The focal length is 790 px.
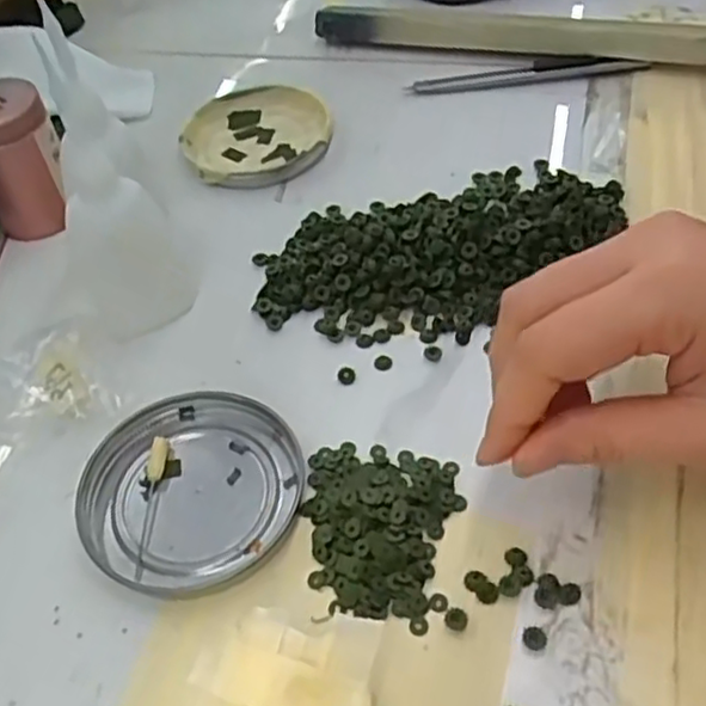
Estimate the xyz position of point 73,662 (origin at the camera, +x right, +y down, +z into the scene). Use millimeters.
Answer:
(-89, 99, 251)

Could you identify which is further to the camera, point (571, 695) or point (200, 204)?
point (200, 204)

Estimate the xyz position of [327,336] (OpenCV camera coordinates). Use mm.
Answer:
(-10, -7, 328)

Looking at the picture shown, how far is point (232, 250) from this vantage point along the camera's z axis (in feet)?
1.220

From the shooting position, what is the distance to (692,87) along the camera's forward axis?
0.415 m

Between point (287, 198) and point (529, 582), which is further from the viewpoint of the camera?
point (287, 198)

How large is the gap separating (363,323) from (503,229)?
0.075 metres

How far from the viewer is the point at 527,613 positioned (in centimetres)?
24.7

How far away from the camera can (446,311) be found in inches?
12.99

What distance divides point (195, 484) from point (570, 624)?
13.7cm

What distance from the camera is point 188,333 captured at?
339 millimetres

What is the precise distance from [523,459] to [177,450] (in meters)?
0.132

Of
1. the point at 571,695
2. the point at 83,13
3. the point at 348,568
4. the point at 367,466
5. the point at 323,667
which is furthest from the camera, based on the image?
the point at 83,13

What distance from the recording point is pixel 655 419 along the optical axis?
0.756 ft

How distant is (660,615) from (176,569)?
0.510 ft

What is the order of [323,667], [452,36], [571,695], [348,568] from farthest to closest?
[452,36]
[348,568]
[571,695]
[323,667]

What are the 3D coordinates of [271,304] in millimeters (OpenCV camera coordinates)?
(-35, -21, 341)

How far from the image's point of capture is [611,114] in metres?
0.410

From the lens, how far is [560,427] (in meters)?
0.237

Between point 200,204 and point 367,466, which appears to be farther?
point 200,204

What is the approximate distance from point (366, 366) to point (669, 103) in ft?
0.736

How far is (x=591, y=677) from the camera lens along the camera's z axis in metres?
0.235

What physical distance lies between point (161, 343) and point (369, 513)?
0.126 meters
